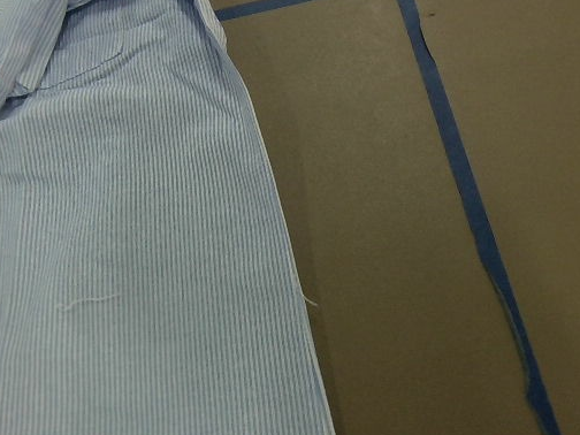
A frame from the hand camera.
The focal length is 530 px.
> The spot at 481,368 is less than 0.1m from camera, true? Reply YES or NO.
NO
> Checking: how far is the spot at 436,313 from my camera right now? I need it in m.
around 0.254m
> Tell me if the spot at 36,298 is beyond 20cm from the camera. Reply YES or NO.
YES
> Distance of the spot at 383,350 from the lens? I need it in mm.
around 250mm
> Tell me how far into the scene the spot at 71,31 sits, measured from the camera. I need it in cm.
around 35.0cm
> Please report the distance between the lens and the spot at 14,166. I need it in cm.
around 31.0cm
